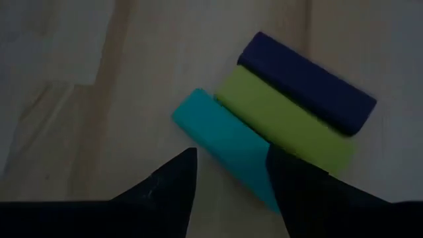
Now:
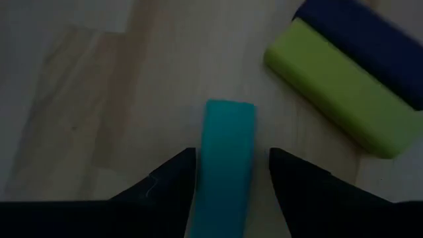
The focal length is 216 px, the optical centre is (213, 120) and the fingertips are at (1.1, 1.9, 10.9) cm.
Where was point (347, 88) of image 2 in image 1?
[286, 122]
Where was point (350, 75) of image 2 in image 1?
[287, 111]
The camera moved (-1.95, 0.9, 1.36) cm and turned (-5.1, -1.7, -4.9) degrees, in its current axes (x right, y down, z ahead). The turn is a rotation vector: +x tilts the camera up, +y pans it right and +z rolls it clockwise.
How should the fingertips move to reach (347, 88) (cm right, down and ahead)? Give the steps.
In image 1: (286, 122)
Lens distortion: small
Without the rotation = (286, 122) rotated by (5.1, 1.7, 4.9) degrees = (294, 109)
Shift in x = 294 - 347 = -53 px
Pixels from centre = 294 - 213 = 81 px
Depth = (focal length · move right - pixels from centre · move ahead) / shift = (216 · (-1.95) - 81 · 1.36) / (-53) = (-421.2 - 110.16) / (-53) = -531.36 / (-53) = 10.0 cm
Right of the camera = (x - centre x) · depth / focal length = (347 - 213) · 10.0 / 216 = 6.2 cm
Down from the camera = (y - centre y) · depth / focal length = (88 - 120) · 10.0 / 216 = -1.5 cm
Offset = (right, down, depth) - fingertips = (6.2, -1.5, 10.0) - (1.1, 1.9, 10.9) = (5.1, -3.4, -0.9) cm
Between the fingers? no
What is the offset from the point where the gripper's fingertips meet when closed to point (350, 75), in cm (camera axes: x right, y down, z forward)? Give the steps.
In image 1: (287, 111)
Lens distortion: small
Without the rotation = (287, 111) rotated by (5.1, 1.7, 4.9) degrees = (296, 98)
Shift in x = 296 - 350 = -54 px
Pixels from centre = 296 - 213 = 83 px
Depth = (focal length · move right - pixels from centre · move ahead) / shift = (216 · (-1.95) - 83 · 1.36) / (-54) = (-421.2 - 112.88) / (-54) = -534.08 / (-54) = 9.9 cm
Right of the camera = (x - centre x) · depth / focal length = (350 - 213) · 9.9 / 216 = 6.3 cm
Down from the camera = (y - centre y) · depth / focal length = (75 - 120) · 9.9 / 216 = -2.1 cm
Offset = (right, down, depth) - fingertips = (6.3, -2.1, 9.9) - (1.1, 1.9, 10.9) = (5.2, -4.0, -1.0) cm
Between the fingers? no
